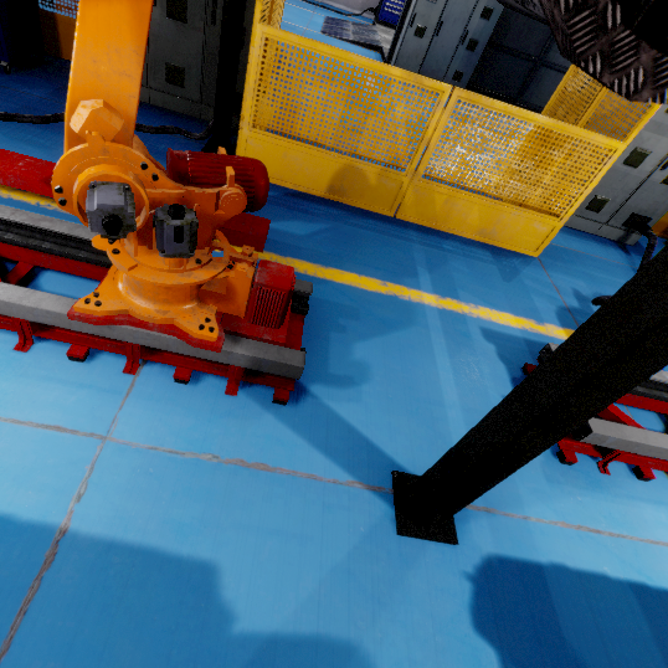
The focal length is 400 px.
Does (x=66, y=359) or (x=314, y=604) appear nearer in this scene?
(x=314, y=604)

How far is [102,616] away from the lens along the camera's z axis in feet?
5.51

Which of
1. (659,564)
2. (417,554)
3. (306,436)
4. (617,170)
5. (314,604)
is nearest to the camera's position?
(314,604)

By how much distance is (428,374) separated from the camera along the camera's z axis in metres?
3.27

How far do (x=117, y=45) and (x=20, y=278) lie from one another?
5.92 ft

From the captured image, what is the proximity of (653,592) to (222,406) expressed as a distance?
2845mm

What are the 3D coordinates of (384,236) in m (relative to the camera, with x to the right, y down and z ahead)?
(0.56, -1.13, 4.57)

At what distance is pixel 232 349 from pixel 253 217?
3.71ft

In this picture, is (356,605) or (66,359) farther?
(66,359)

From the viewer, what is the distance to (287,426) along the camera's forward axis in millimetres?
2556

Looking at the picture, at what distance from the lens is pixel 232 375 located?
2.54 metres

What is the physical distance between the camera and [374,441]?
269 cm

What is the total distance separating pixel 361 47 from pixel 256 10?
10.7m

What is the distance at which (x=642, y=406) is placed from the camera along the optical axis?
3.66 metres

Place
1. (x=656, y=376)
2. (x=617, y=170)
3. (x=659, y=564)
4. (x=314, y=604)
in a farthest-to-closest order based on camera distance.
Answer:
1. (x=617, y=170)
2. (x=656, y=376)
3. (x=659, y=564)
4. (x=314, y=604)

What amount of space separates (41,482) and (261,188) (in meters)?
1.90

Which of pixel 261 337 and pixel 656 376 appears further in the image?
pixel 656 376

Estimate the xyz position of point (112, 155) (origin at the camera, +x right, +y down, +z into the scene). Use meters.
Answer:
(-1.01, -0.81, 1.71)

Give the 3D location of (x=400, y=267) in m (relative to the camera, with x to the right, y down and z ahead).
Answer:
(0.69, -0.71, 4.22)

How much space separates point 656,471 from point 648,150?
14.9 feet

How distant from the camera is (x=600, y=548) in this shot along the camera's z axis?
106 inches

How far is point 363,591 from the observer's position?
2072mm

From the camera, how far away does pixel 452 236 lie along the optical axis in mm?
5064
